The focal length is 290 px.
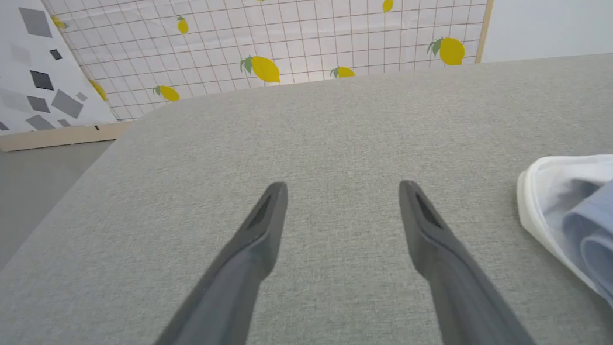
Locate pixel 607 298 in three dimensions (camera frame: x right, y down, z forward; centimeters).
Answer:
(15.5, 6.5, 12.7)

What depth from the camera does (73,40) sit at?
33.97 inches

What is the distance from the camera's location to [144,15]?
2.664 feet

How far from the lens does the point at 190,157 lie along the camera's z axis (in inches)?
12.23

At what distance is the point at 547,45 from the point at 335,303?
1306 millimetres

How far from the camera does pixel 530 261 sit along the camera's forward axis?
0.532 ft

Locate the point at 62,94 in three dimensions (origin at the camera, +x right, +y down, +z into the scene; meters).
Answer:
(-0.806, -0.259, 0.980)

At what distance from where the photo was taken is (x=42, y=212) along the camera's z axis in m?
0.866

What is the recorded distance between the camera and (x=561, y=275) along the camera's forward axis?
0.504 feet

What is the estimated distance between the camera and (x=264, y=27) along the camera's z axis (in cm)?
81.9

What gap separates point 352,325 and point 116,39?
3.360 ft

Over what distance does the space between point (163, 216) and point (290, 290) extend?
0.137 meters

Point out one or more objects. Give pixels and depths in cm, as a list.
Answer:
- lemon-patterned panel (286, 28): 81.8 cm

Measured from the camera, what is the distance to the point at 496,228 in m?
0.181

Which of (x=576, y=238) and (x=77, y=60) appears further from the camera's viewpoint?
(x=77, y=60)

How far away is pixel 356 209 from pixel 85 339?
19.8 cm

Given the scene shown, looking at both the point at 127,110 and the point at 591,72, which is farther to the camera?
the point at 127,110

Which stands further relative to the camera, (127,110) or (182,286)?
(127,110)
